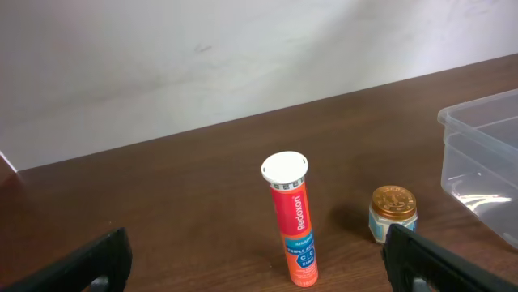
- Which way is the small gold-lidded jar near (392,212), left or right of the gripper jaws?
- Right, no doubt.
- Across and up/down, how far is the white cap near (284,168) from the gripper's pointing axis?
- The alignment correction needed for the white cap near (284,168) in the tool frame is 1.7 centimeters to the right and 2.0 centimeters down.
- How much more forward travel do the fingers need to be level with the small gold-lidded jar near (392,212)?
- 11.6 centimeters along the approach axis.
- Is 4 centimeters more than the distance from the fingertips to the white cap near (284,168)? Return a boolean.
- false
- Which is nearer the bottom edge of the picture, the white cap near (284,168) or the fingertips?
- The fingertips are nearer the bottom of the picture than the white cap near (284,168).
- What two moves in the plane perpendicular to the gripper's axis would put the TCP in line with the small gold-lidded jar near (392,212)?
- The gripper should go 12.0 centimeters to the right and 8.6 centimeters down.
